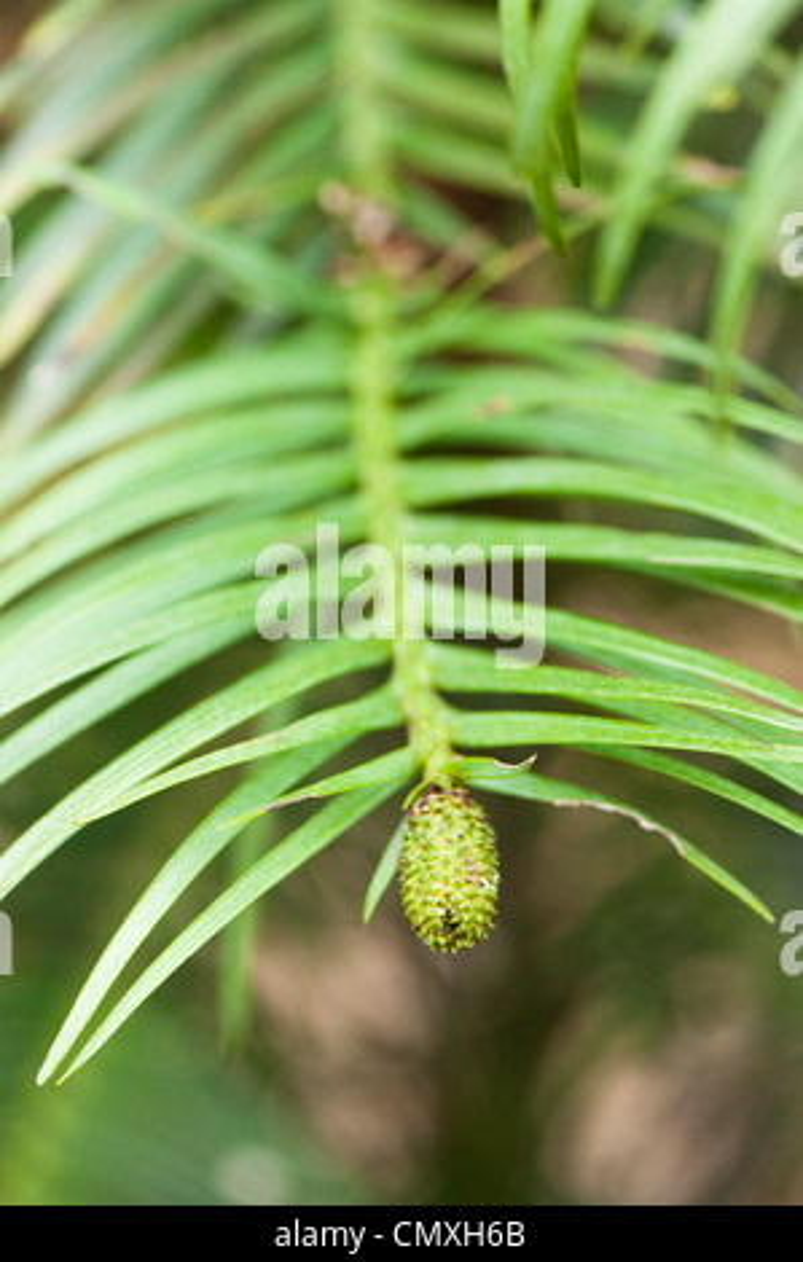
need width of the immature cone at (449, 868)
Roughly 13mm.

Longest visible extent of the immature cone at (449, 868)?
It comes to about 22mm.

If I'm looking through this camera, how far away is the immature cone at (449, 868)?
It's about 276mm away.

